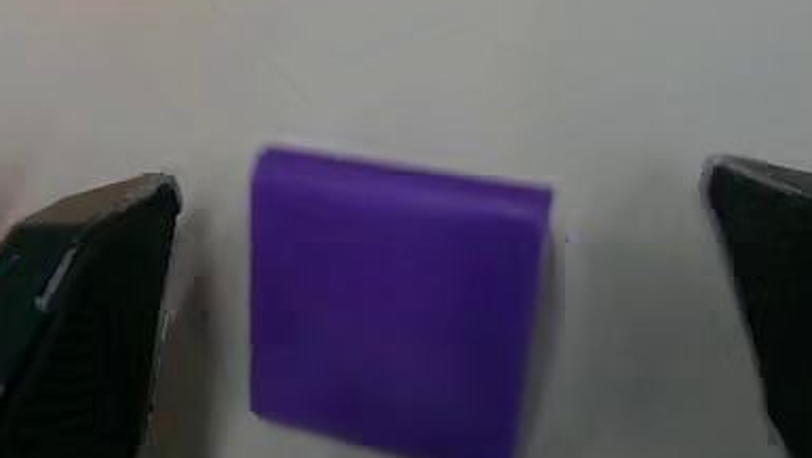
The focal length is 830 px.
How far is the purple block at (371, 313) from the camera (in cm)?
8.6
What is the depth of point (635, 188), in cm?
11.0
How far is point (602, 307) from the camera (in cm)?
9.8
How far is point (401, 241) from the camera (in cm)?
8.2
